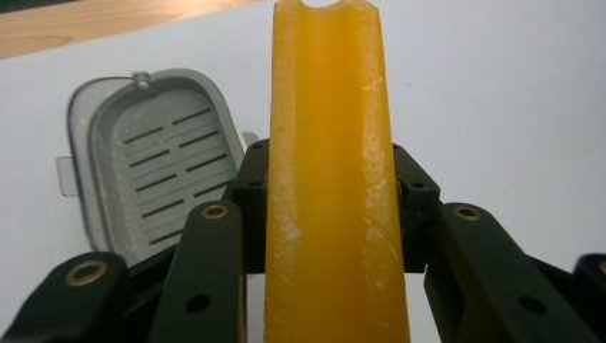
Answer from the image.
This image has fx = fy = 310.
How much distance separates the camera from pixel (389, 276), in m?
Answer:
About 0.070 m
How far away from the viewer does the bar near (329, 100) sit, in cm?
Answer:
About 8.3 cm
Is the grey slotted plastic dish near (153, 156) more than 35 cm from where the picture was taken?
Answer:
No
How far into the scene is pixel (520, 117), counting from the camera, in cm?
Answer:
About 29.7 cm
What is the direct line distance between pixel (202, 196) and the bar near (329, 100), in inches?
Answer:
About 4.7 in
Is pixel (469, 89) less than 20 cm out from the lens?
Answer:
No
